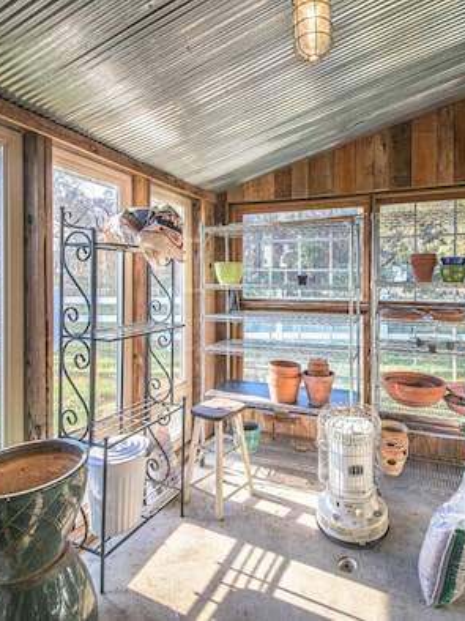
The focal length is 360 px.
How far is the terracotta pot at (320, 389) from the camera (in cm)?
230.9
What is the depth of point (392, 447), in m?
2.34
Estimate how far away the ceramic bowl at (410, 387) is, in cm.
215.8
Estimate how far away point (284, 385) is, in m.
2.35
